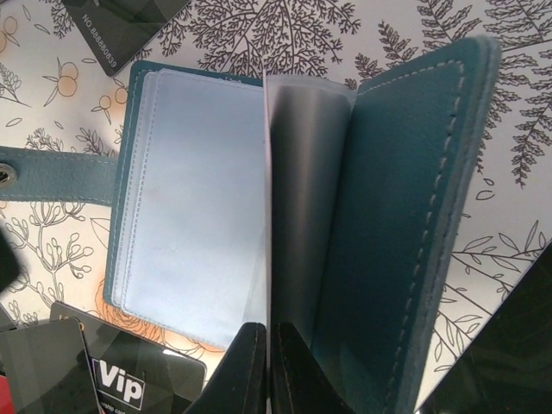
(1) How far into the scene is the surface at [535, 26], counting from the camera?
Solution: 0.111 m or so.
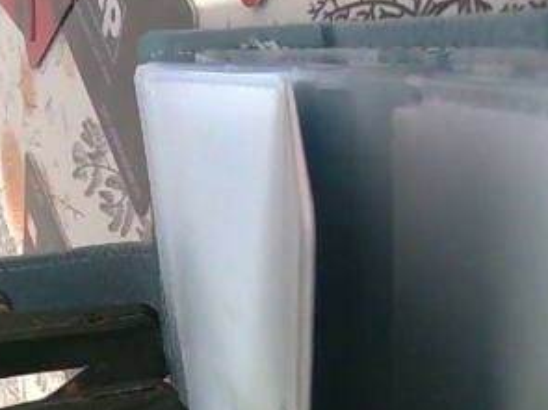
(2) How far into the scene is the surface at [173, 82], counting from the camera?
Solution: 0.127 m or so.
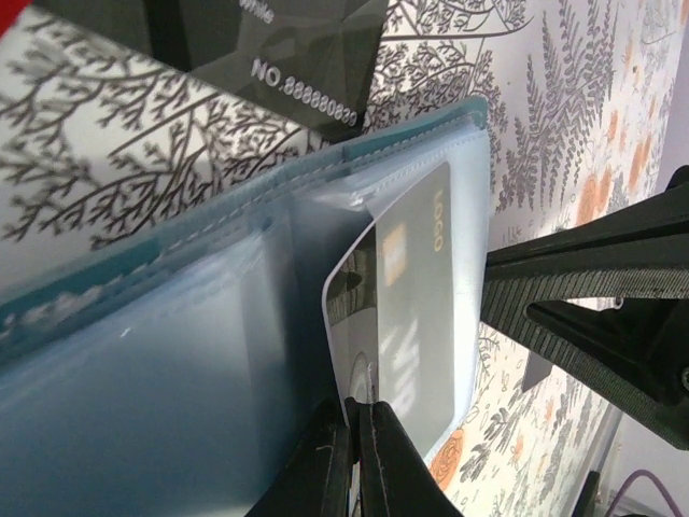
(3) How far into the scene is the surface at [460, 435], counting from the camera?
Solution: 0.180 m or so.
